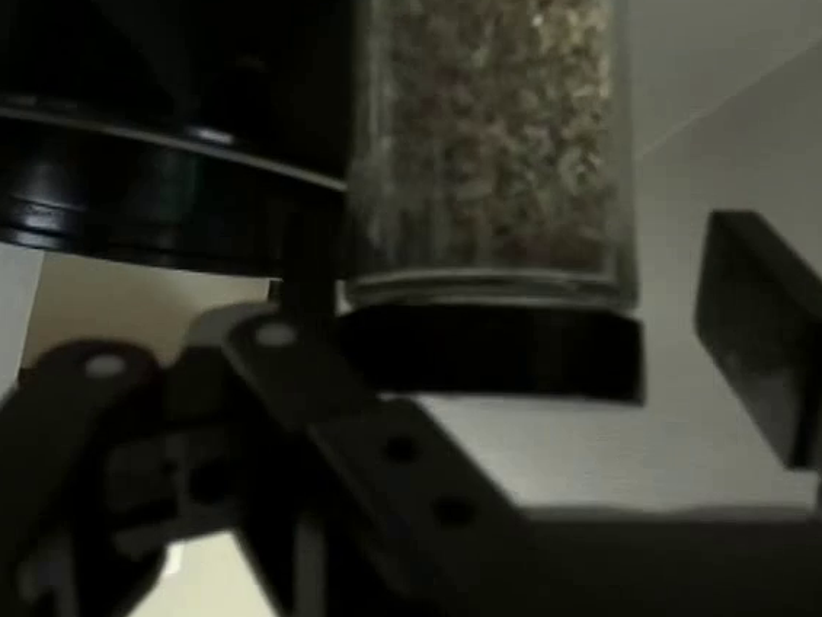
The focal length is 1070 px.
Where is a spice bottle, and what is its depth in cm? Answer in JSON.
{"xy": [495, 141], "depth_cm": 15.2}
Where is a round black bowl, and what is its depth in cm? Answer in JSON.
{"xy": [61, 86], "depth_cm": 19.3}
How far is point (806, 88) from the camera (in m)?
0.24
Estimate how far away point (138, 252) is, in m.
0.34
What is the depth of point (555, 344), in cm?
14.6
